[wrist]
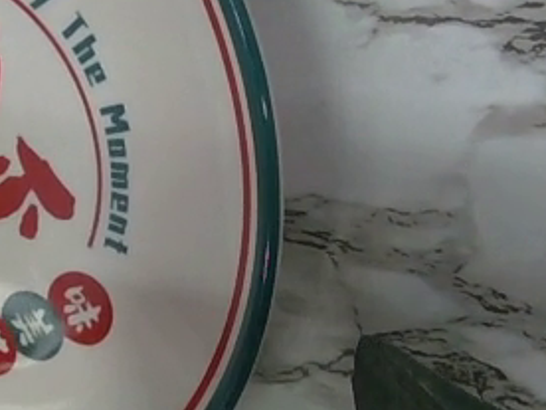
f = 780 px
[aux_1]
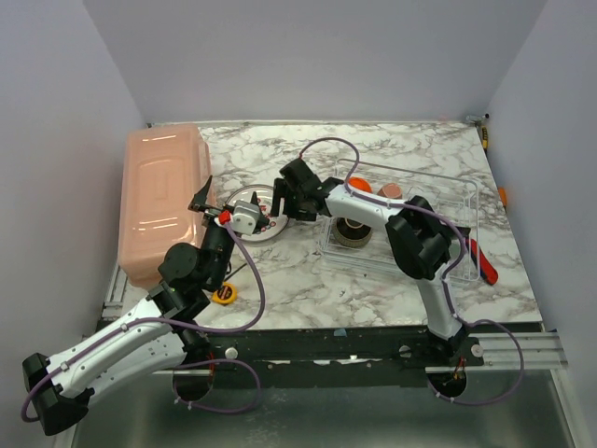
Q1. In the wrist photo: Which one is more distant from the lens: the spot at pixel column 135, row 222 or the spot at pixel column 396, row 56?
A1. The spot at pixel column 135, row 222, by depth.

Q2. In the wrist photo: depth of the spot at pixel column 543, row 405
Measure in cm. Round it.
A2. Approximately 16 centimeters.

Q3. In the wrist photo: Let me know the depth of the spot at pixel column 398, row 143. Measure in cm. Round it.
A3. That's 16 centimeters.

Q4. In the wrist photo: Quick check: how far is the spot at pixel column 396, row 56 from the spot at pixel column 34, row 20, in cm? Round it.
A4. Somewhere around 8 centimeters.

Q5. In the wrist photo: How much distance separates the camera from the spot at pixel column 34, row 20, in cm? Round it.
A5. Around 17 centimeters.

